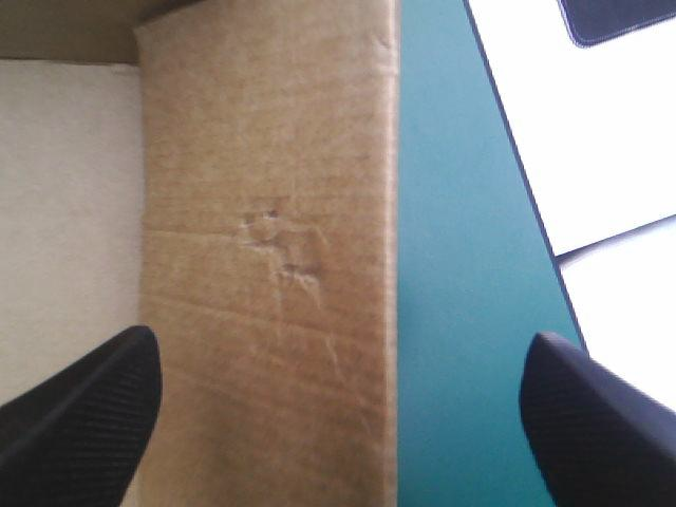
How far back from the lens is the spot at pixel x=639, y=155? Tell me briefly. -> That's 25.3 centimeters.
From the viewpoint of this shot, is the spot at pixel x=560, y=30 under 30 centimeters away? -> Yep.
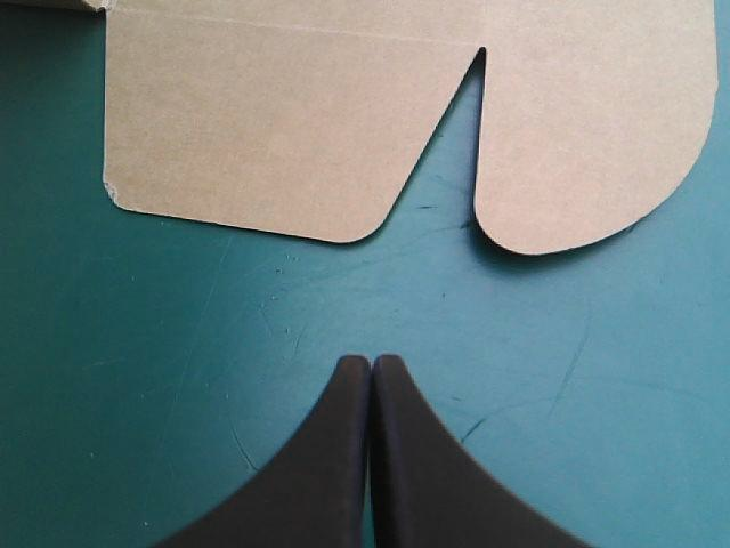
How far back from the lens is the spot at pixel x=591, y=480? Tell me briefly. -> That's 19.2 centimeters.
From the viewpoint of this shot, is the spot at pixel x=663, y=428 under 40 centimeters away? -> Yep.
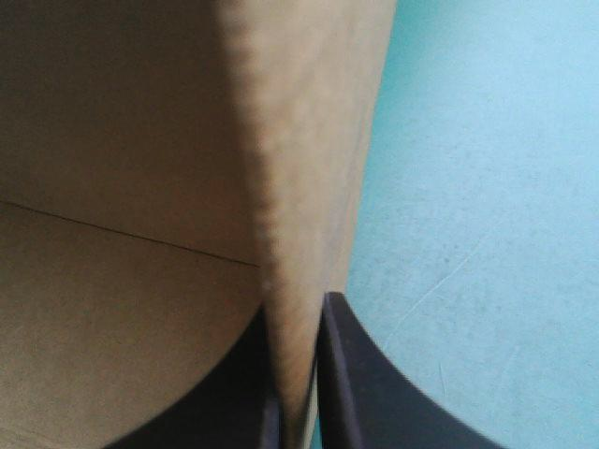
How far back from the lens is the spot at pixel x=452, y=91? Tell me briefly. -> That's 30.0 centimeters.
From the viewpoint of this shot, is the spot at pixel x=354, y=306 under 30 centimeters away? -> Yep.
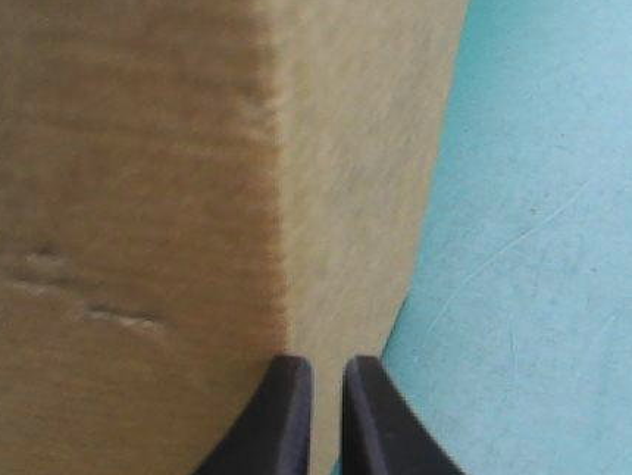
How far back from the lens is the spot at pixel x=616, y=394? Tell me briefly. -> That's 24.4 centimeters.
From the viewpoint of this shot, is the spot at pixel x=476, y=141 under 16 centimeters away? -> Nope.
